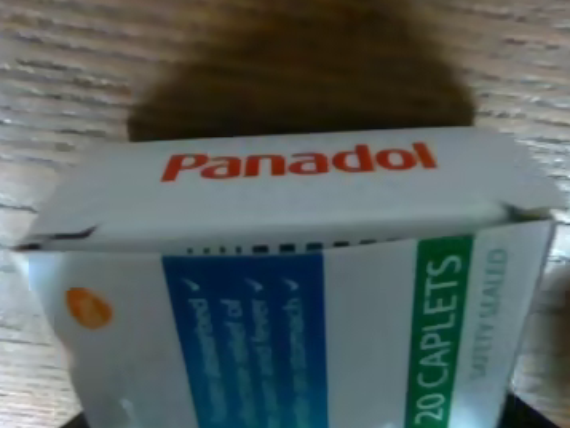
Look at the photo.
Roughly how far is the spot at (245, 23) from the Panadol box near (277, 301) in the actual scene? No need to be exact. Answer in a sentence.
Answer: Going straight from the spot at (245, 23) to the Panadol box near (277, 301) covers 0.03m.
Now find how far the spot at (219, 342) is from the spot at (138, 31). No need to be exact. Answer in a sentence.
Answer: A string stretched from the spot at (138, 31) to the spot at (219, 342) would measure 0.04m.
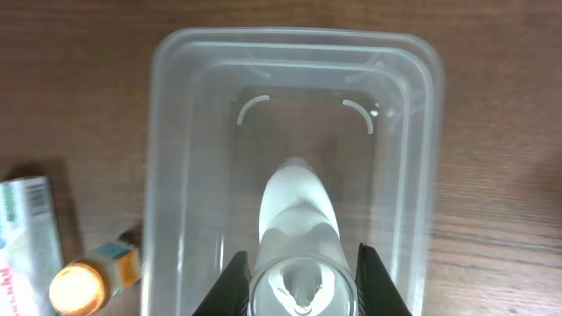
Roughly how far is the spot at (187, 124) from the spot at (146, 112) in the actual scene? No need to be exact. Answer in a sentence.
Answer: Going straight from the spot at (187, 124) to the spot at (146, 112) covers 0.10m.
Now find how far the spot at (332, 126) is from the spot at (454, 1). No need to be exact. Answer in a sentence.
Answer: A string stretched from the spot at (454, 1) to the spot at (332, 126) would measure 0.12m.
